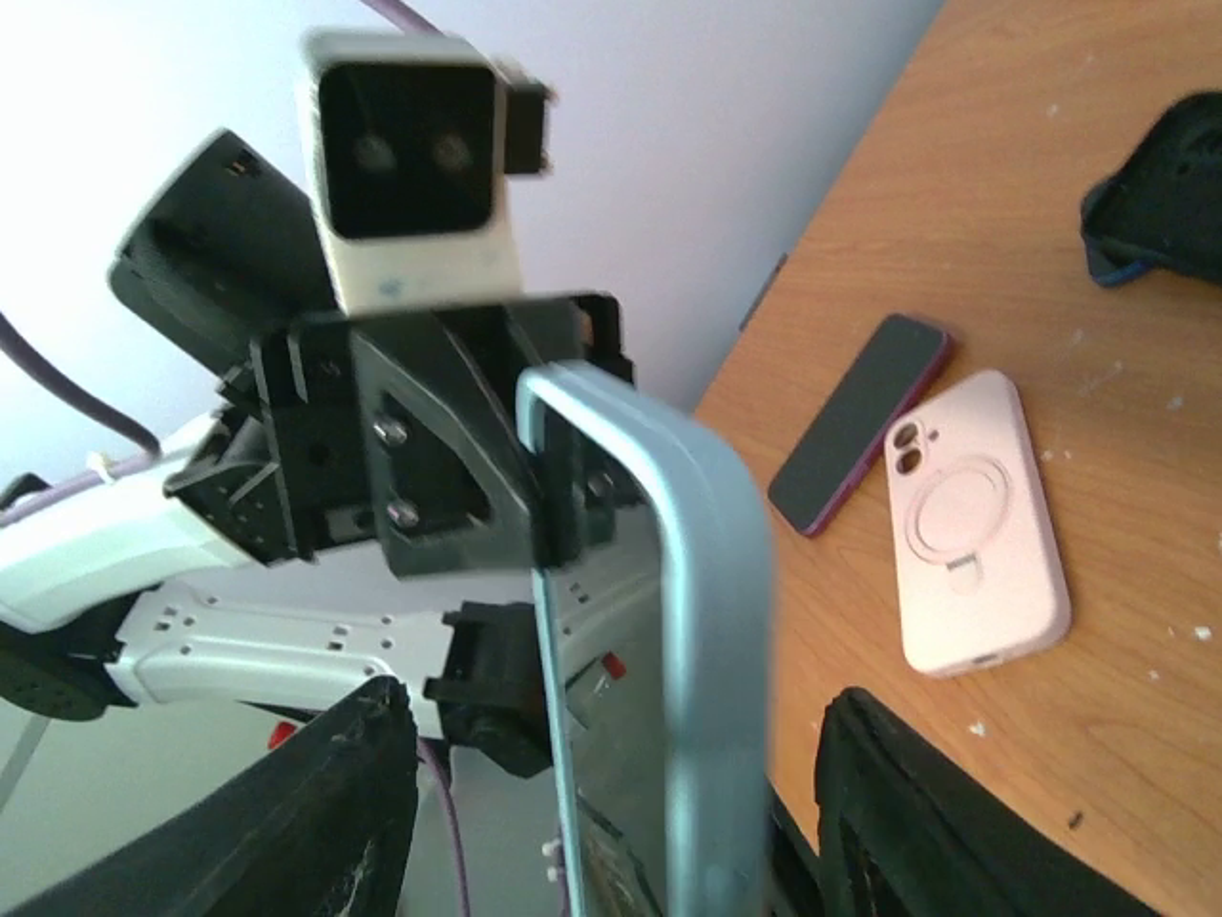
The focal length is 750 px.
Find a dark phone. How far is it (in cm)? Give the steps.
Pixel: (898, 363)
Edge pixels: (788, 520), (925, 325)
Span in pixels = √((925 − 788)² + (520 − 325)²) = 238 px
Physical span ≈ 14.4 cm
Distance from the camera = focal length × physical span ÷ span in pixels = 750 × 14.4 ÷ 238 = 45.4 cm
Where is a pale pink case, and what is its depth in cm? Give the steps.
Pixel: (978, 562)
Edge pixels: (895, 541), (1045, 504)
Span in pixels = √((1045 − 895)² + (541 − 504)²) = 154 px
Physical span ≈ 7.4 cm
Distance from the camera = focal length × physical span ÷ span in pixels = 750 × 7.4 ÷ 154 = 36.0 cm
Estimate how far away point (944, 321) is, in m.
0.446
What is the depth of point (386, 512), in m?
0.185
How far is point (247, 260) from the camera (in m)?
0.239
